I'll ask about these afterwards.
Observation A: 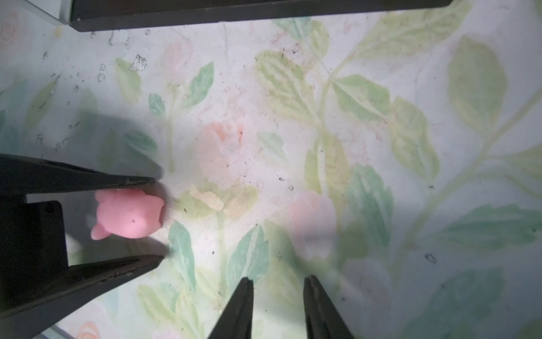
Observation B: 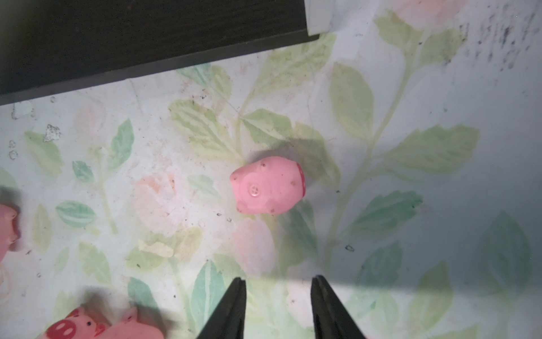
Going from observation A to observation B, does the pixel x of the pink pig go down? no
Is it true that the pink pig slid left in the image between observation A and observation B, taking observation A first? no
